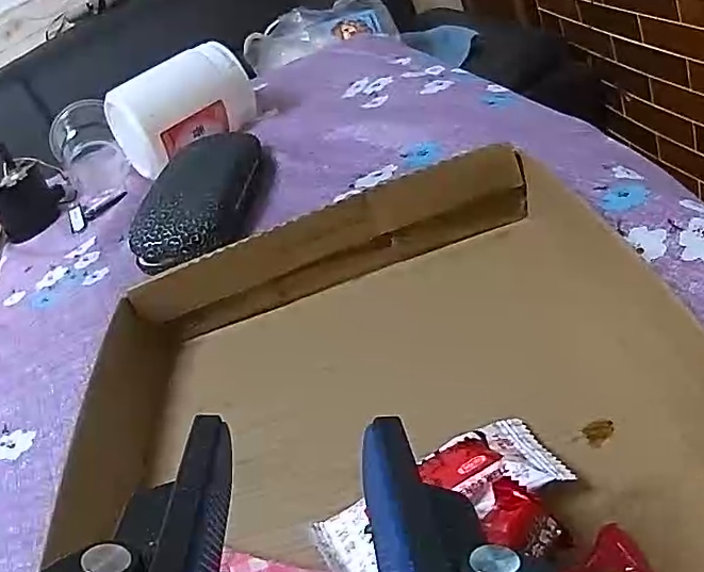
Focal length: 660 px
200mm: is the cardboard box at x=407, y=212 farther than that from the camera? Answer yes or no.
Yes
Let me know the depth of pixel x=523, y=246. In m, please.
Estimated at 0.294m.
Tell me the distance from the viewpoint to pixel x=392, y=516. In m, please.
0.093m, roughly.
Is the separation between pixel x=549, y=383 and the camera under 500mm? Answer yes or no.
Yes
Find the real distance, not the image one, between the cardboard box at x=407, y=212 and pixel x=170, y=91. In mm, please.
It comes to 282mm.
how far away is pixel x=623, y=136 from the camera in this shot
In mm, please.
It's about 1133mm away.
